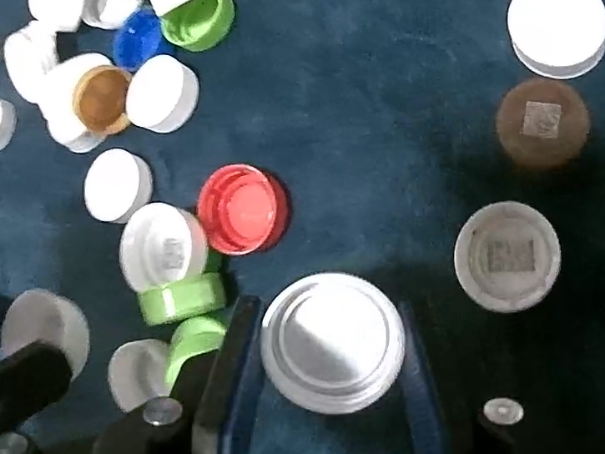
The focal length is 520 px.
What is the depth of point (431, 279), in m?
0.148
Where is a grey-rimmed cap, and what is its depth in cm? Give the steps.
Location: (506, 254)
Edge pixels: (506, 201), (506, 314)
Apparent span = 314 - 201 = 113 px
Actual span ≈ 3.0 cm
Depth = focal length * actual span / apparent span = 520 * 3.0 / 113 = 13.8 cm
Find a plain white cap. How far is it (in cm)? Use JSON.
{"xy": [557, 26], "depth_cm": 12.8}
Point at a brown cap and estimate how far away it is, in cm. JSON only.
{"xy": [542, 121], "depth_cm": 12.7}
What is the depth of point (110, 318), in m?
0.197
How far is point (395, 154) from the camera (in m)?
0.155
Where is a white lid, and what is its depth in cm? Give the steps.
Location: (332, 341)
Edge pixels: (332, 273), (332, 415)
Apparent span = 415 - 273 = 142 px
Actual span ≈ 3.2 cm
Depth = focal length * actual span / apparent span = 520 * 3.2 / 142 = 11.7 cm
